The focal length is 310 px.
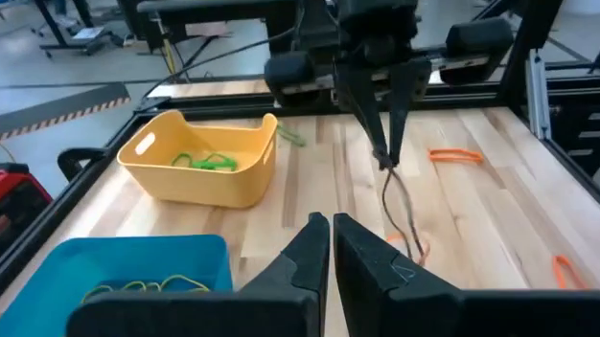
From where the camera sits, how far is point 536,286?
0.312 m

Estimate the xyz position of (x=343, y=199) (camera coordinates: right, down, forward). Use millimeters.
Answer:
(60, 43, 430)

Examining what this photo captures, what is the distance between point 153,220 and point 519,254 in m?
0.458

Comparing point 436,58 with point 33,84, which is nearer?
point 436,58

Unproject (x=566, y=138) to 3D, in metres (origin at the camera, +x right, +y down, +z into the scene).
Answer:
(0.530, -0.060, 0.606)

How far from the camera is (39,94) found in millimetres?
2956

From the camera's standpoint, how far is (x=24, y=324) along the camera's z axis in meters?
0.279

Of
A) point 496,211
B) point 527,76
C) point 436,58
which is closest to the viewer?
point 436,58

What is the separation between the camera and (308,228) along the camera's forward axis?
92mm

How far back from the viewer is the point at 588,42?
2675 millimetres

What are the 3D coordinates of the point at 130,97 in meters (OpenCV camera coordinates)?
(-1.498, -0.631, 2.752)

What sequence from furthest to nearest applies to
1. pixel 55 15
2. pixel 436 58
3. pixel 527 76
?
pixel 55 15
pixel 527 76
pixel 436 58

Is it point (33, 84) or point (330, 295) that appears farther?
point (33, 84)

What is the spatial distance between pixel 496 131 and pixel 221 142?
1.526 ft

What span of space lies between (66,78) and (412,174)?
12.815 ft

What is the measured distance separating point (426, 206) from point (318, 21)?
13.21 inches

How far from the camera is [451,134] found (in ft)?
1.731

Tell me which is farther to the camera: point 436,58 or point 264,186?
point 264,186

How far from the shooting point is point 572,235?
0.355 meters

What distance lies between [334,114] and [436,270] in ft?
1.168

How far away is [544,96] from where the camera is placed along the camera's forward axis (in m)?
0.511

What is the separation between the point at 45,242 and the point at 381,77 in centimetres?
47.1

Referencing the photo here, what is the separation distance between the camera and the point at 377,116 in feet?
0.792
